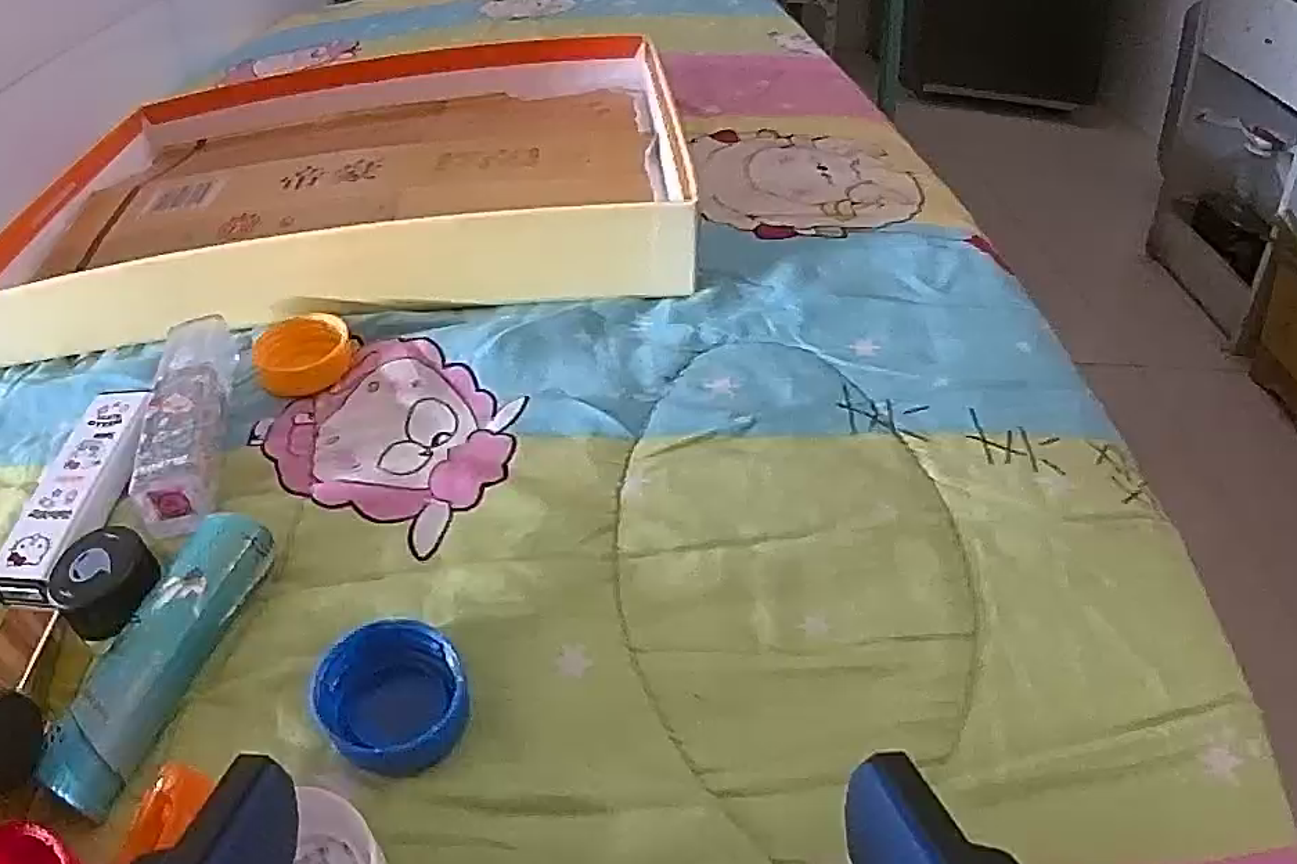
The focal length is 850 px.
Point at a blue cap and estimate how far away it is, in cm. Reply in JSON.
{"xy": [388, 695], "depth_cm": 16.9}
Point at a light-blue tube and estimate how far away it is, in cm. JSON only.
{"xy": [126, 702], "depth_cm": 16.1}
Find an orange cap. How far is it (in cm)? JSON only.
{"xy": [303, 352], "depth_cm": 25.2}
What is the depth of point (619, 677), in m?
0.171
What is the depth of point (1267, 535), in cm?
82.8
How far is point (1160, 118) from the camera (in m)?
1.662
